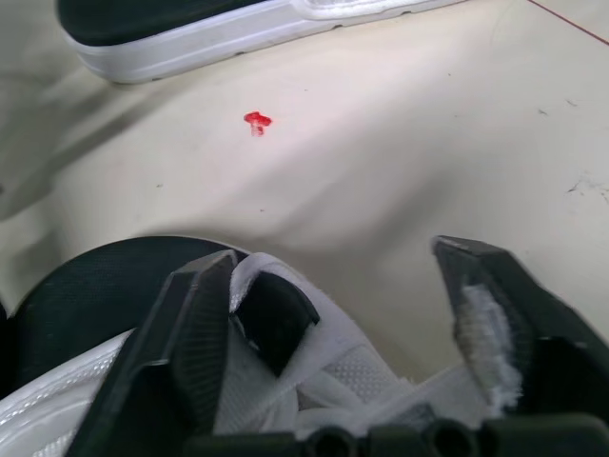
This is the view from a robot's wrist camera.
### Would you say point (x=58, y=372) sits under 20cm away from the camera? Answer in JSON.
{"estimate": true}

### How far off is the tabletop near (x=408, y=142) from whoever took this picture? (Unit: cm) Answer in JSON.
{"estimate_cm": 14.4}

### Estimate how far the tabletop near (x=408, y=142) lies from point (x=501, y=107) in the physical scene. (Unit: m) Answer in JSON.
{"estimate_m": 0.039}

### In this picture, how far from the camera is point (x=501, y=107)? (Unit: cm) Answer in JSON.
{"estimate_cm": 14.4}

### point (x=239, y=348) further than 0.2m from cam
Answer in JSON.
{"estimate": false}

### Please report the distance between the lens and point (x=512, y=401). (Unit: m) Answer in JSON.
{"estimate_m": 0.066}

